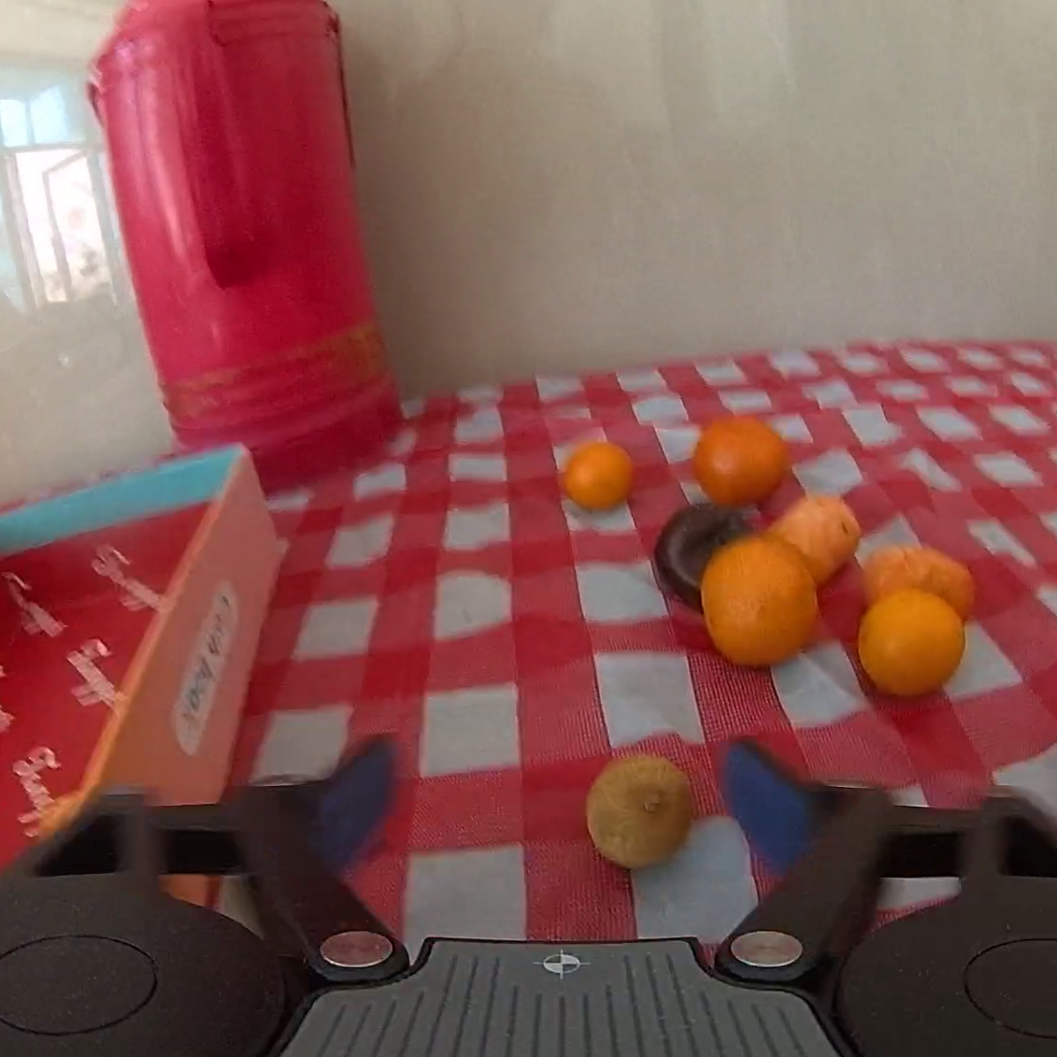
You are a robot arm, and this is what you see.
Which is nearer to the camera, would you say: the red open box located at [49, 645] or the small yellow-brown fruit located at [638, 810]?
The small yellow-brown fruit, by the look of it.
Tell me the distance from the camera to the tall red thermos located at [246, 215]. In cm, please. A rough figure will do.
It's 29 cm away.
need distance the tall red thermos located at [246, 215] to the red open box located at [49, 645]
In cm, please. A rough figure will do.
It comes to 23 cm.
